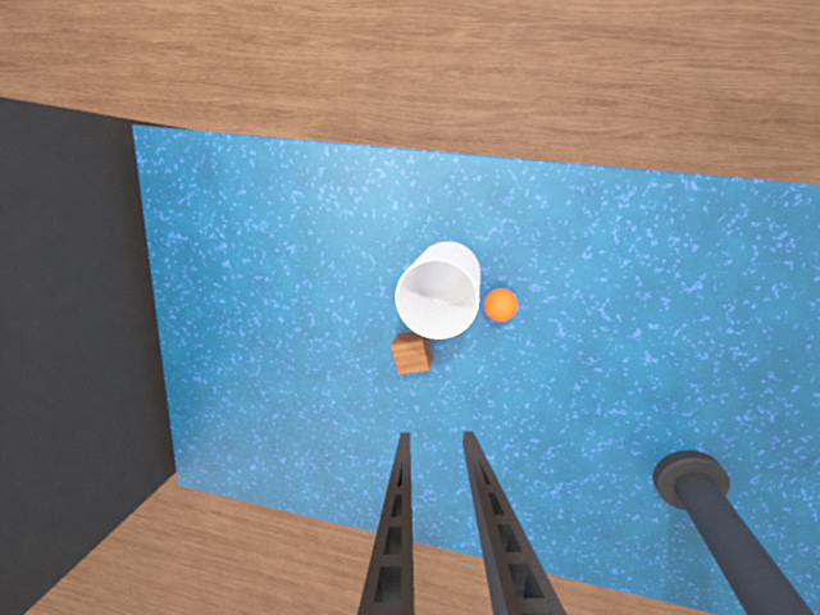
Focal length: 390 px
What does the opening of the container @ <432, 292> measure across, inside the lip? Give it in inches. 3.4
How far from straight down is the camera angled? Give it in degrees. 21
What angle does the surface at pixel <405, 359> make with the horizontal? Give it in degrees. 0
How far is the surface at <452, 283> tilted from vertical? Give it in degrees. 90
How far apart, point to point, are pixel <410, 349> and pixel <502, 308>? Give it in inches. 5.3
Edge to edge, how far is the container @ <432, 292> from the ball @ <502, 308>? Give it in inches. 0.6
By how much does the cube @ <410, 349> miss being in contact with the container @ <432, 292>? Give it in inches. 1.7
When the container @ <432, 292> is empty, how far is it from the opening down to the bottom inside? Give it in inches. 4.8
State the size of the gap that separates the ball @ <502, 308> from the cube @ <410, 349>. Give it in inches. 3.5
